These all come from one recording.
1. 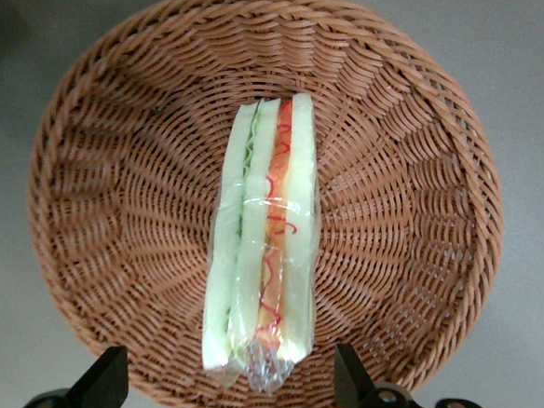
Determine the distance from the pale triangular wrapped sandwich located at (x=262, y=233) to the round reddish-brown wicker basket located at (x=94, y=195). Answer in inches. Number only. 5.8
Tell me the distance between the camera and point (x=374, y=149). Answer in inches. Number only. 9.3
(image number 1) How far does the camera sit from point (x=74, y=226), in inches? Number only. 9.9
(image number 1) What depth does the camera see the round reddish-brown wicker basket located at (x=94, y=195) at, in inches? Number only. 10.1
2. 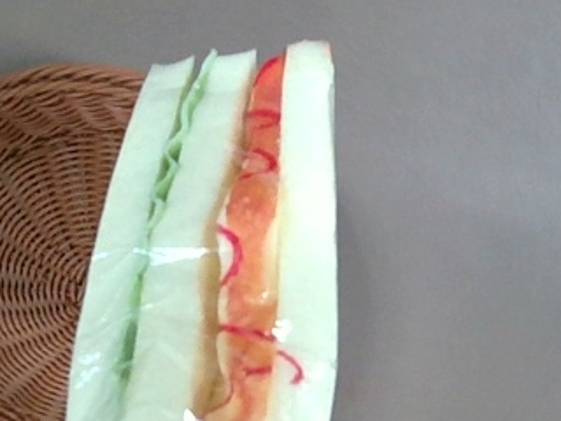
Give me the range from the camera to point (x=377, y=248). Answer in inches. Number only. 17.7
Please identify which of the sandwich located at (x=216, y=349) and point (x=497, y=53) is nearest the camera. sandwich located at (x=216, y=349)
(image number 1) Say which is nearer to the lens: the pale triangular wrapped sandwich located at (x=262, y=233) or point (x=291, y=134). pale triangular wrapped sandwich located at (x=262, y=233)
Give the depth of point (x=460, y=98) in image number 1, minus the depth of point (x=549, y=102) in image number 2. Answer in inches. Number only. -9.7
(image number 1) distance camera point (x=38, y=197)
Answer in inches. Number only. 9.2
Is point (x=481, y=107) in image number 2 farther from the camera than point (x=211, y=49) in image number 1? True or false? true
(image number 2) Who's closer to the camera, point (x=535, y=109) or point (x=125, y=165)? point (x=125, y=165)
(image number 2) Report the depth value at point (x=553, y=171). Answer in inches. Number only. 17.2
